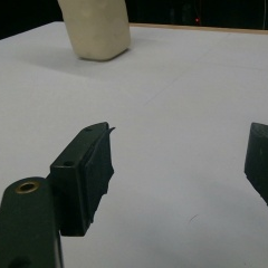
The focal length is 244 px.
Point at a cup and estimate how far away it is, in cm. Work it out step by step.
Location: (96, 29)
Opposite edges: (67, 30), (129, 30)
Size in pixels = 129 - 67 = 62 px
Real size ≈ 9.5 cm
Distance from the camera = focal length * real size / size in pixels = 244 * 9.5 / 62 = 37.4 cm
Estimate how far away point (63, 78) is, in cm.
34.8
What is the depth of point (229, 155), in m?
0.191
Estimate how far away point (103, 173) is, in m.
0.091
